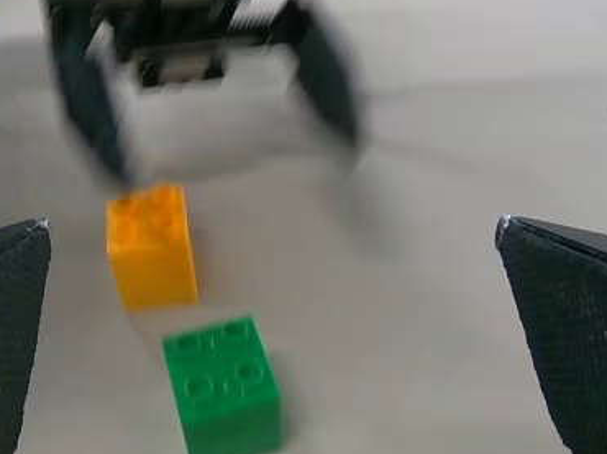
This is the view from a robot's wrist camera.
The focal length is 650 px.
Cropping in from just one edge, from which edge, top or bottom, would the green cube @ [227, 390] survive longer than the yellow-orange cube @ [146, 223]?
top

If this photo were rotated a quarter turn clockwise, which part would the yellow-orange cube @ [146, 223] end up in, top or bottom?
top

